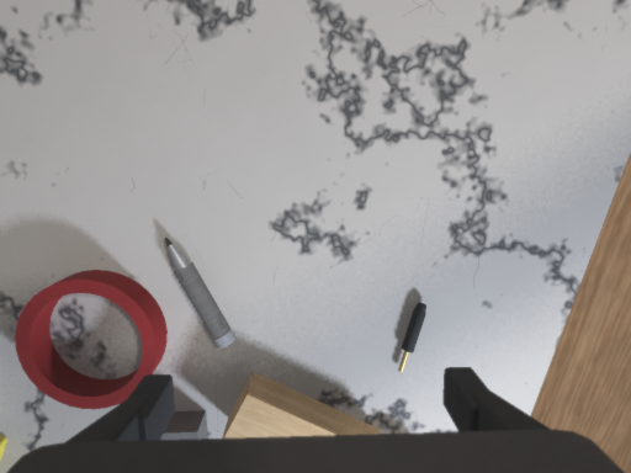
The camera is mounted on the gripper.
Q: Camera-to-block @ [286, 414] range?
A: approx. 0.300 m
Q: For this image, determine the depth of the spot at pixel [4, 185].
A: approx. 0.297 m
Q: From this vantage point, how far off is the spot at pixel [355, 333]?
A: approx. 0.324 m
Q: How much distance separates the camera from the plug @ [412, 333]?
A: approx. 0.316 m
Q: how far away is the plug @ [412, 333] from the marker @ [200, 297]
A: approx. 0.154 m
